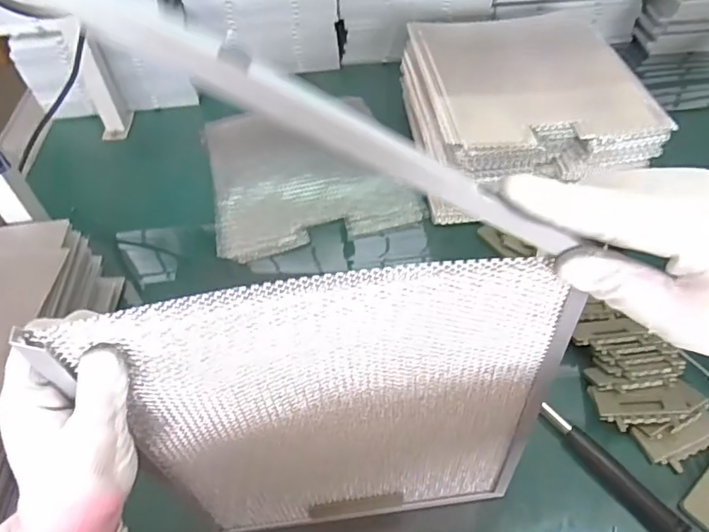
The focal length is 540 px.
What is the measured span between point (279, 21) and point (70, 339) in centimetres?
81.4

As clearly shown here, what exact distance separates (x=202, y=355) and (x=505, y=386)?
19.9 centimetres

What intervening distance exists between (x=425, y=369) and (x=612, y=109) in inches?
21.42

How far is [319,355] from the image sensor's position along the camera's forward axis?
1.012ft

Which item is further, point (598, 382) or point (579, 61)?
point (579, 61)

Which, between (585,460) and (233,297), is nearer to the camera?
(233,297)

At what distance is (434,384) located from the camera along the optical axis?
34.9cm

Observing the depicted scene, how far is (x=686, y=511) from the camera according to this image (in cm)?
48.8

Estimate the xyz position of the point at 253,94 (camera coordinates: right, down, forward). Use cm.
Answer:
(-18.4, -31.3, 100.9)

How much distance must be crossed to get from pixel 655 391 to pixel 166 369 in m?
0.485

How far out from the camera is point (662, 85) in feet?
3.288

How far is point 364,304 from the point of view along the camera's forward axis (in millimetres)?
280

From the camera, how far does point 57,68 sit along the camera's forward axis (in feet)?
2.856

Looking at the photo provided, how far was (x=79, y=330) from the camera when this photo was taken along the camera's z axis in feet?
0.866

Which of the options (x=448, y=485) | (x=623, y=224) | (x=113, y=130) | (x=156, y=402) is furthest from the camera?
(x=113, y=130)

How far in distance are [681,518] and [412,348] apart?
0.381 m

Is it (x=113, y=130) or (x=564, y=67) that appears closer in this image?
(x=564, y=67)

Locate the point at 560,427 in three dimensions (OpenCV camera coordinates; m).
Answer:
(0.212, 0.167, 0.538)

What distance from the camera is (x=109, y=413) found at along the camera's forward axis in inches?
10.76

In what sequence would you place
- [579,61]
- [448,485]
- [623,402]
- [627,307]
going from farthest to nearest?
[579,61], [623,402], [448,485], [627,307]

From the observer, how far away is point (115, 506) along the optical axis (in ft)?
0.973

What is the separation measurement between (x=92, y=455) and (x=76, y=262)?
0.401 metres

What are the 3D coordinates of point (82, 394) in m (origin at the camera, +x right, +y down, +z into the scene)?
(-0.136, 0.065, 0.274)
